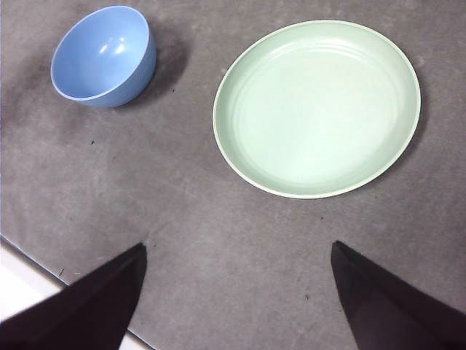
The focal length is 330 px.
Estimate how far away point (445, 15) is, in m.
0.351
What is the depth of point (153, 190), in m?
0.368
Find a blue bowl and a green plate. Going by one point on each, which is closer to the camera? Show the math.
Blue bowl: at (104, 55), depth ~ 44.7 cm
Green plate: at (317, 109), depth ~ 35.0 cm
Comparison: 35.0 < 44.7
Closer: green plate
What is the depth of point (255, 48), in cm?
37.3
